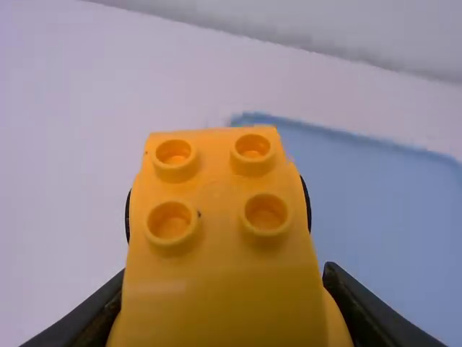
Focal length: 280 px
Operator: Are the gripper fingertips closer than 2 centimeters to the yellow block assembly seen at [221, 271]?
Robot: No.
